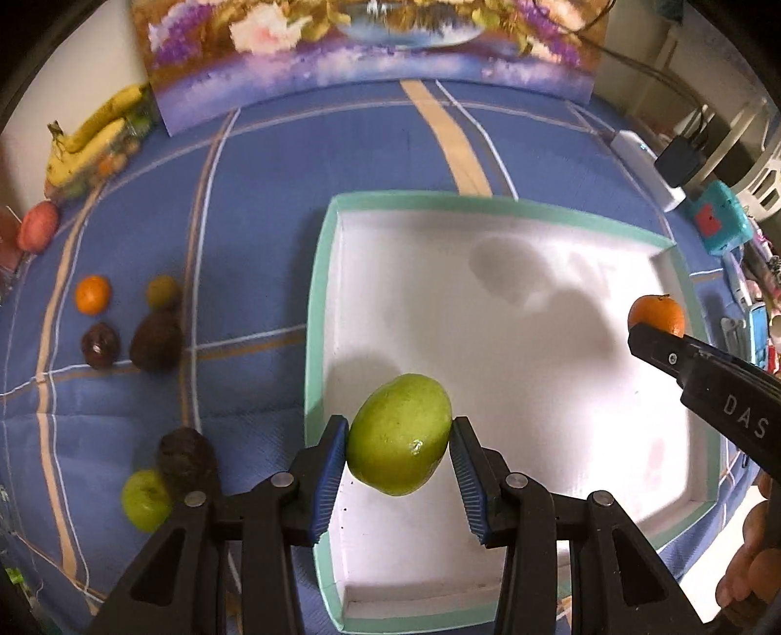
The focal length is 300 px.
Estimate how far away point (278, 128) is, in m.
0.212
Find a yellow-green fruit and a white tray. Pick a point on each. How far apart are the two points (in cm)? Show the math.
Yellow-green fruit: pixel (397, 442), depth ~ 9.6 cm
White tray: pixel (508, 301), depth ~ 16.9 cm
Offset across the image ~ 8.9 cm
Depth offset = 16.9 - 9.6 = 7.3 cm
Total distance = sqrt(offset across the image**2 + depth offset**2) = sqrt(8.9**2 + 7.3**2) = 11.5 cm
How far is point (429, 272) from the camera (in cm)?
17.1
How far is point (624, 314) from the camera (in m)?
0.172
